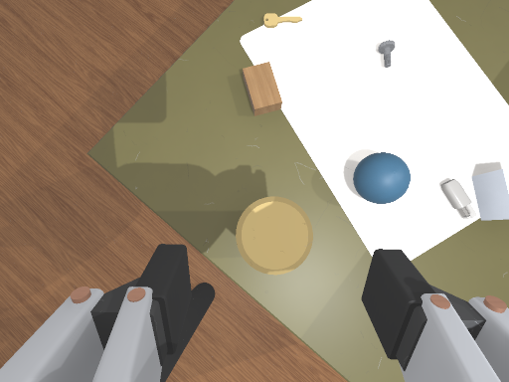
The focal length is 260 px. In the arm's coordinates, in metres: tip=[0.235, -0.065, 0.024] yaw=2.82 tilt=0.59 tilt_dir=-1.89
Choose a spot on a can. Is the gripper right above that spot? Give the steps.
Can: at (274, 235)
Going straight down, the gripper lands at: (267, 255)
Error right in the image ≈ 0.004 m
Error up in the image ≈ 0.013 m
Image right, in the arm's axes = (cos(yaw), sin(yaw)) = (cos(2.82), sin(2.82)) = (-0.949, 0.316)
Image up, in the arm's axes = (-sin(yaw), cos(yaw)) = (-0.316, -0.949)
Move = error right · image right + error up · image up = 0.004 · (-0.949, 0.316) + 0.013 · (-0.316, -0.949) = (-0.008, -0.011) m
Goal = tip + move = (0.235, -0.065) + (-0.008, -0.011) = (0.227, -0.076) m
Length of the move = √((-0.008)² + (-0.011)²) = 0.014 m
Lined up (within 0.02 m)? 0.014 < 0.02, so yes
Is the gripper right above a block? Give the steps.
Block: at (261, 89)
Going straight down, the gripper lands at: (267, 255)
Error right in the image ≈ -0.004 m
Error up in the image ≈ 0.184 m
Image right, in the arm's axes = (cos(yaw), sin(yaw)) = (cos(2.82), sin(2.82)) = (-0.949, 0.316)
Image up, in the arm's axes = (-sin(yaw), cos(yaw)) = (-0.316, -0.949)
Move = error right · image right + error up · image up = -0.004 · (-0.949, 0.316) + 0.184 · (-0.316, -0.949) = (-0.054, -0.176) m
Goal = tip + move = (0.235, -0.065) + (-0.054, -0.176) = (0.181, -0.241) m
Length of the move = √((-0.054)² + (-0.176)²) = 0.184 m
Lined up (within 0.02 m)? 0.184 ≥ 0.02, so no
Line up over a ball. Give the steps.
Ball: at (382, 178)
Going straight down, the gripper lands at: (267, 255)
Error right in the image ≈ 0.118 m
Error up in the image ≈ 0.070 m
Image right, in the arm's axes = (cos(yaw), sin(yaw)) = (cos(2.82), sin(2.82)) = (-0.949, 0.316)
Image up, in the arm's axes = (-sin(yaw), cos(yaw)) = (-0.316, -0.949)
Move = error right · image right + error up · image up = 0.118 · (-0.949, 0.316) + 0.070 · (-0.316, -0.949) = (-0.134, -0.029) m
Goal = tip + move = (0.235, -0.065) + (-0.134, -0.029) = (0.101, -0.094) m
Length of the move = √((-0.134)² + (-0.029)²) = 0.137 m
Lined up to begin with (within 0.02 m)? 0.137 ≥ 0.02, so no
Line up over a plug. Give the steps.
Plug: at (458, 198)
Going straight down, the gripper lands at: (267, 255)
Error right in the image ≈ 0.225 m
Error up in the image ≈ 0.057 m
Image right, in the arm's axes = (cos(yaw), sin(yaw)) = (cos(2.82), sin(2.82)) = (-0.949, 0.316)
Image up, in the arm's axes = (-sin(yaw), cos(yaw)) = (-0.316, -0.949)
Move = error right · image right + error up · image up = 0.225 · (-0.949, 0.316) + 0.057 · (-0.316, -0.949) = (-0.232, 0.017) m
Goal = tip + move = (0.235, -0.065) + (-0.232, 0.017) = (0.003, -0.048) m
Length of the move = √((-0.232)² + 0.017²) = 0.233 m
Lined up to begin with (within 0.02 m)? 0.233 ≥ 0.02, so no
